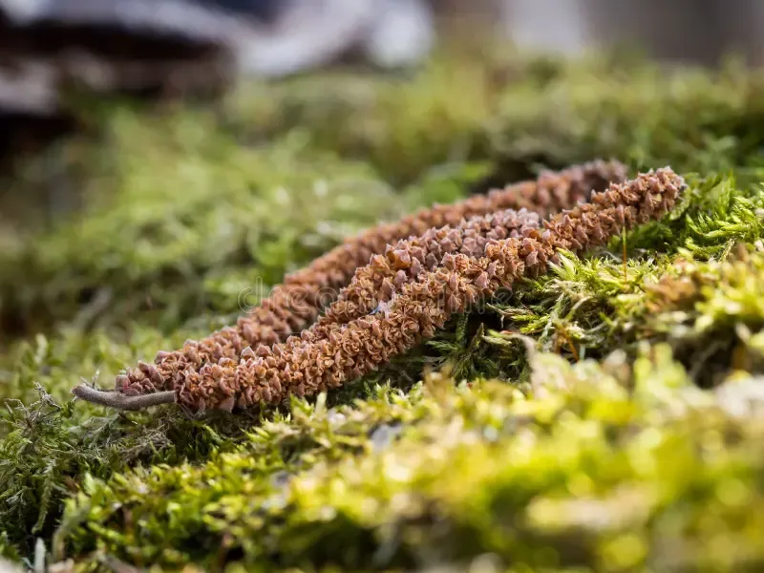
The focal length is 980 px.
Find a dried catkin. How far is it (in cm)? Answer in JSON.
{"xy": [422, 302], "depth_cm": 9.8}
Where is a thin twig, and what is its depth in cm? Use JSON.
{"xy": [122, 398], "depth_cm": 9.5}
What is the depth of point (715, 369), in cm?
8.5
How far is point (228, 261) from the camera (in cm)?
14.6
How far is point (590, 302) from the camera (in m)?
0.096
